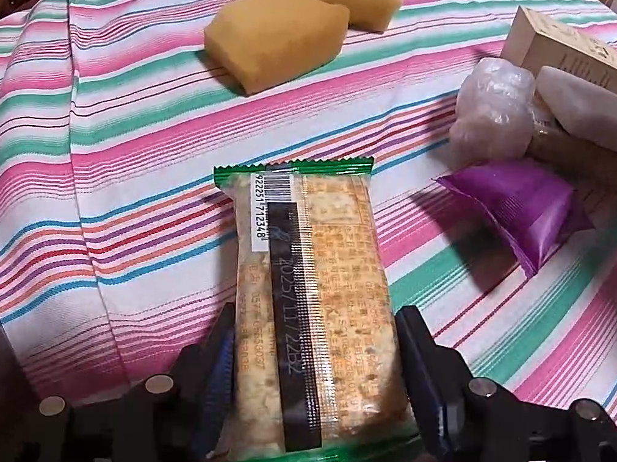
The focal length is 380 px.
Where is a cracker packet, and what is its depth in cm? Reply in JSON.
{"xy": [320, 397], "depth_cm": 8.7}
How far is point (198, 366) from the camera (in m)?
0.083
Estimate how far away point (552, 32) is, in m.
0.187
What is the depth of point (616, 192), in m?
0.172
